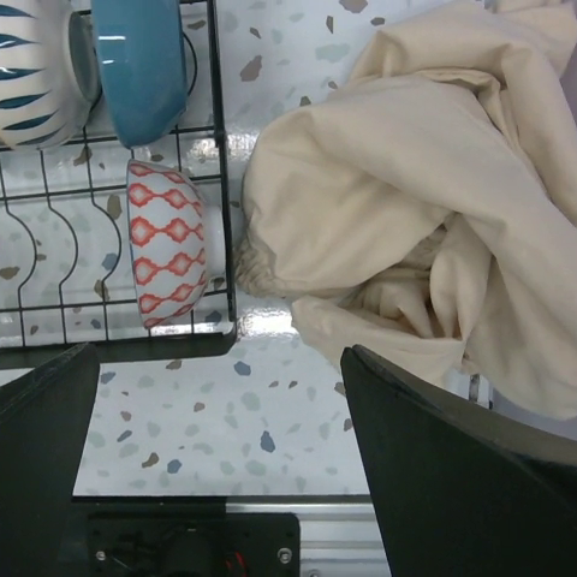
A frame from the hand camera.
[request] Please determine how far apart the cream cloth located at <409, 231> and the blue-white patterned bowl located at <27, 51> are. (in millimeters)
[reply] roughly 256 mm
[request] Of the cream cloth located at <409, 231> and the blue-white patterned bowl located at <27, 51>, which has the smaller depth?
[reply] Should be the blue-white patterned bowl.
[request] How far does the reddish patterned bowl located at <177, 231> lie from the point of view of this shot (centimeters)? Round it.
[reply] That's 28 cm.
